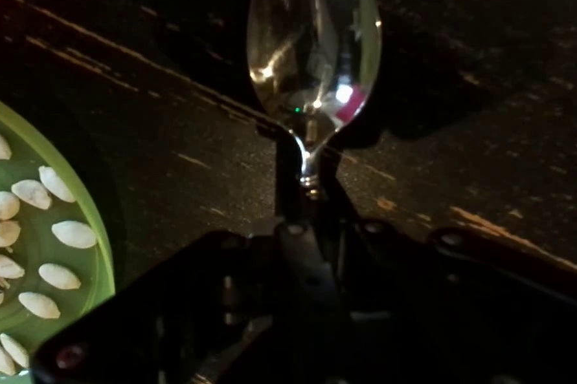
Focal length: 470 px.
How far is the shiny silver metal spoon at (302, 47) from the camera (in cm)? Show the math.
Physical span ≈ 4.3 cm
Opposite edges: (246, 47), (381, 47)
Apparent span = 381 - 246 = 135 px
Depth = focal length × physical span / apparent span = 470 × 4.3 / 135 = 15.0 cm
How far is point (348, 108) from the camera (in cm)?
15.3
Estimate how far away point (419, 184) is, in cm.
18.1
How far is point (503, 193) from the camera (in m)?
0.177
